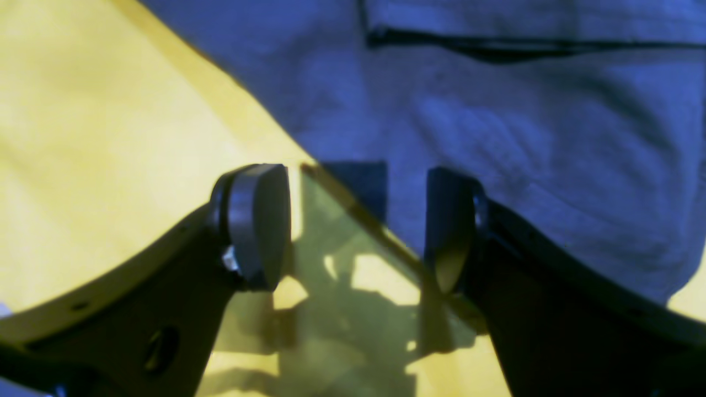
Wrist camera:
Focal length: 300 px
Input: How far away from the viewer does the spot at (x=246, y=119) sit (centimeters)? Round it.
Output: 12 cm.
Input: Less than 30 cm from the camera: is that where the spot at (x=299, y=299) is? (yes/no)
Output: Yes.
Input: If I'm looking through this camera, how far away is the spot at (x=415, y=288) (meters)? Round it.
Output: 0.15 m.
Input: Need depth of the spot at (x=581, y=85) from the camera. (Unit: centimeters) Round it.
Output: 14 cm.
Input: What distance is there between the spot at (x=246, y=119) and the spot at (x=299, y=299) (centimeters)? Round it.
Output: 9 cm.
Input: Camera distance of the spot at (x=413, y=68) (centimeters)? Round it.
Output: 13 cm.
